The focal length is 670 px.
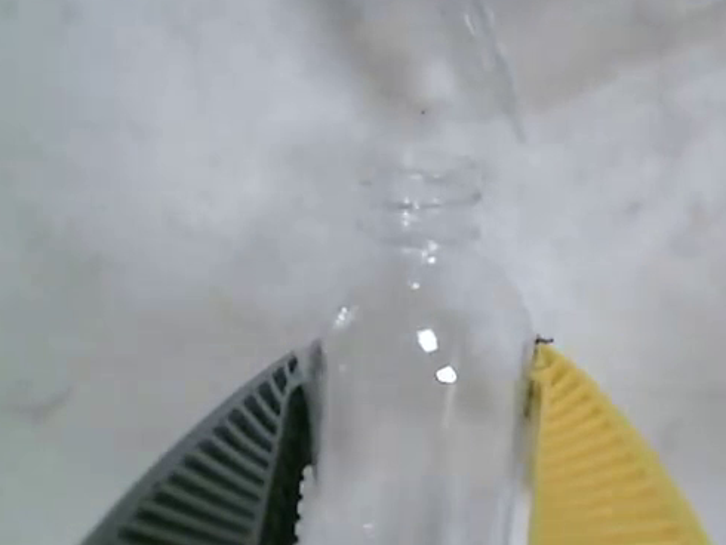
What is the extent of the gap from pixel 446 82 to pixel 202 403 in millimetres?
93

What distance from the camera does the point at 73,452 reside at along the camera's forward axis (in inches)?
6.68

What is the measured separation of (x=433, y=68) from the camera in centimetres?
14.1

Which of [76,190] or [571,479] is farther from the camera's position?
[76,190]

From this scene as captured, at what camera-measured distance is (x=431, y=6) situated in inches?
5.49

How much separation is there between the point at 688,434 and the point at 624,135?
0.07 meters

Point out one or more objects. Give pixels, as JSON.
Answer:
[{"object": "clear bottle", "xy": [421, 470]}]

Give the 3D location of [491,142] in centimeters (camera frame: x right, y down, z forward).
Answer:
(2.7, -2.8, 14.1)

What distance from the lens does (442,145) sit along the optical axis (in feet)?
0.47

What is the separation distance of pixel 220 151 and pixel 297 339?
0.05 meters

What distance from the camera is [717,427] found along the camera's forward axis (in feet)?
0.45

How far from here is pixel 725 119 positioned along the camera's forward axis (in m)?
0.13

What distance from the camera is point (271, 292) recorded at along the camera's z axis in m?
0.15

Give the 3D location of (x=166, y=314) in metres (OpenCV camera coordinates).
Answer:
(-0.046, 0.010, 0.160)

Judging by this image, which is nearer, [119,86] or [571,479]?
[571,479]

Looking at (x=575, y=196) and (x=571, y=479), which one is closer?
(x=571, y=479)

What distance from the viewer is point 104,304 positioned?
0.16 m

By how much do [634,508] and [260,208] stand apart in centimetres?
9.7
